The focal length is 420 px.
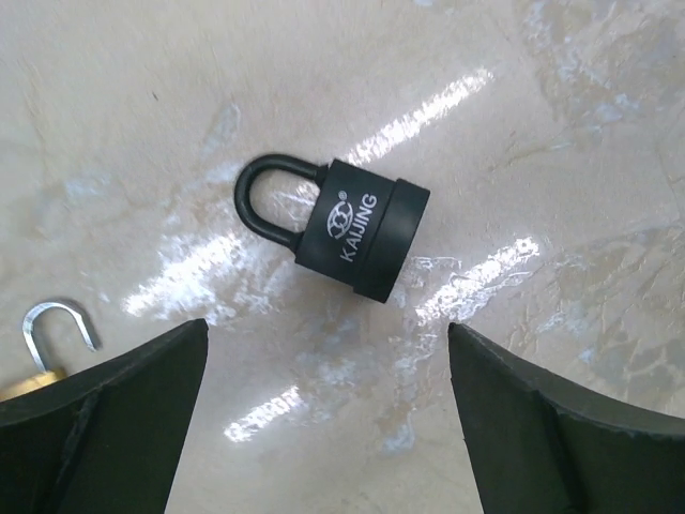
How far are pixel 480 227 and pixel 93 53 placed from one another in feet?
0.698

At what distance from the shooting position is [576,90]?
209mm

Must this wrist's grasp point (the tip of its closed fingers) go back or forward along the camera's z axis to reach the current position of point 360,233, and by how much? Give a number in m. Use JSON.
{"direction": "forward", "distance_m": 0.040}

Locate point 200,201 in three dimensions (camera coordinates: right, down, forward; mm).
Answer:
(-76, -30, 213)

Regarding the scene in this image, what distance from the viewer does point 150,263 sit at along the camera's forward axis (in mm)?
216

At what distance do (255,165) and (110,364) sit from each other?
125 mm

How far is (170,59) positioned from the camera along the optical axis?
205mm

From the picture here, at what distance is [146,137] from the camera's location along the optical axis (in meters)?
0.209

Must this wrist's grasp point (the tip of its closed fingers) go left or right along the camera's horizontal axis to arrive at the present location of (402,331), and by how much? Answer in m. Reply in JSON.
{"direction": "right", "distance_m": 0.036}

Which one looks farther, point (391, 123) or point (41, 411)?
point (391, 123)

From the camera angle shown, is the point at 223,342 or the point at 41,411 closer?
the point at 41,411

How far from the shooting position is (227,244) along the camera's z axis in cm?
21.5

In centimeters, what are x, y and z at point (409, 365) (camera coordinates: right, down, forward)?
(3.2, 5.6, 22.3)

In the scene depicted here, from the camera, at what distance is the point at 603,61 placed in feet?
0.681

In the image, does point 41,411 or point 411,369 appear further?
point 411,369

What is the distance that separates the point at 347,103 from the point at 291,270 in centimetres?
8.9

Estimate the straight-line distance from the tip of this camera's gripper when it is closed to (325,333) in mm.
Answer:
74

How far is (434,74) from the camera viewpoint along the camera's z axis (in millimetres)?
207

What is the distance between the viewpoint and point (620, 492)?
0.057 m

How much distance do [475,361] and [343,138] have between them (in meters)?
0.136

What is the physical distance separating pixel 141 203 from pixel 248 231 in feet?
0.186

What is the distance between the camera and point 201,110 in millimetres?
208

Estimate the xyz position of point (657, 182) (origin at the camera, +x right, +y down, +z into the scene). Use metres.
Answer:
(0.160, -0.040, 0.214)

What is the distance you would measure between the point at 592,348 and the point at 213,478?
21.9 centimetres

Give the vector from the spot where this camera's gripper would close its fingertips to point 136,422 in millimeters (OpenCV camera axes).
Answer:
(-41, 13, -52)
